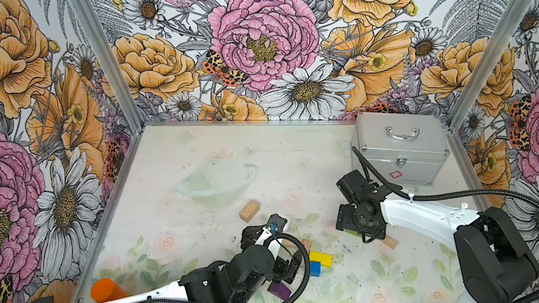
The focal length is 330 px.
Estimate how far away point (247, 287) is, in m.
0.577
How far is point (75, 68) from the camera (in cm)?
90.5
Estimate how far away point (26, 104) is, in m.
0.732
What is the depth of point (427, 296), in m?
0.843
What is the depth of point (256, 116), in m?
1.262
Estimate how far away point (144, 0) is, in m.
0.922
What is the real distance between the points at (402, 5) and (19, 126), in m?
0.998
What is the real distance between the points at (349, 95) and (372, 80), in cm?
9.4
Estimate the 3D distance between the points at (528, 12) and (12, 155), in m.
1.310
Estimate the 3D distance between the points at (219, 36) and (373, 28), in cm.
46.2
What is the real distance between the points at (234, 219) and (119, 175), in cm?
46.6
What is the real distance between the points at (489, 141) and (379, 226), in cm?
54.1
